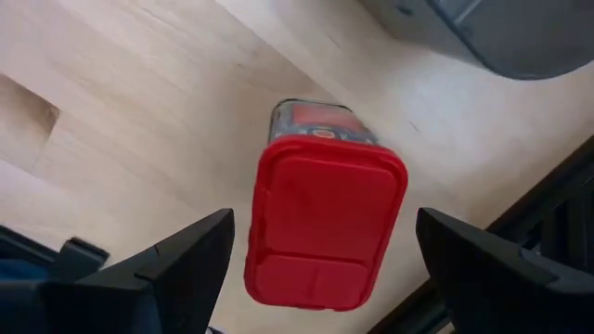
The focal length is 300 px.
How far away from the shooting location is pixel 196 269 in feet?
0.247

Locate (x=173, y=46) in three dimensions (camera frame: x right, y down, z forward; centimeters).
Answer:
(-6.3, -6.1, 14.9)

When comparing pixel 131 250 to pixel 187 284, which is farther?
pixel 131 250

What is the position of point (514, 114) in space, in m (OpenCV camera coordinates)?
(0.122, -0.031, 0.169)

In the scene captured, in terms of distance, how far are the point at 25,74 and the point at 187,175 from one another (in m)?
0.094

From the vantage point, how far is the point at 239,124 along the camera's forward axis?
166 mm

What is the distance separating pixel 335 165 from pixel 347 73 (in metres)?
0.084

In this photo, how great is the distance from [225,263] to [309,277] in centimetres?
3.0

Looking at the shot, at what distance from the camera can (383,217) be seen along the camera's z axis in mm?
97

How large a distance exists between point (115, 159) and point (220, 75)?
7.8 centimetres

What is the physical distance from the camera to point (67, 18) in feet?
0.469

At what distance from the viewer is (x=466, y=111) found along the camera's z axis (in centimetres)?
16.7

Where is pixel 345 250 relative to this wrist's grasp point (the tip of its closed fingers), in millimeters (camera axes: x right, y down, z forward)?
(5, 9, -8)

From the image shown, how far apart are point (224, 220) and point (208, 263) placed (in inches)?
0.57

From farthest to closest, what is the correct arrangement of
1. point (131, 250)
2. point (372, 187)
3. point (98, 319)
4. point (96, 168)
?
point (131, 250), point (96, 168), point (372, 187), point (98, 319)

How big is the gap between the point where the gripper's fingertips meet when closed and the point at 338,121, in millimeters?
40

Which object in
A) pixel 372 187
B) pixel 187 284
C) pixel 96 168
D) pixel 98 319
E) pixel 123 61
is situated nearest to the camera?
pixel 98 319

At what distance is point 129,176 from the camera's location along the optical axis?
6.90 inches

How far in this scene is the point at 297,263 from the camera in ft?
0.338

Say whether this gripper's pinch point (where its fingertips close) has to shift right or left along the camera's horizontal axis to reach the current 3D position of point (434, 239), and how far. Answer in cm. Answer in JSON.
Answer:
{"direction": "right", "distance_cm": 3.2}

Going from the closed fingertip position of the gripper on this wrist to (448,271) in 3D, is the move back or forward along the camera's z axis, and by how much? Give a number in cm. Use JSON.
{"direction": "back", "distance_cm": 2.2}

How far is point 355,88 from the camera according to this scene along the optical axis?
0.526ft

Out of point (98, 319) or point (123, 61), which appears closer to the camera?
point (98, 319)

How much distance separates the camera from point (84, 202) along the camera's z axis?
18.0cm

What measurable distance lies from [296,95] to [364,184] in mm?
84

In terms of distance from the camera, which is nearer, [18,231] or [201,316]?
[201,316]

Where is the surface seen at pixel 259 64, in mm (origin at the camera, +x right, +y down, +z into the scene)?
(-20, -54, 154)
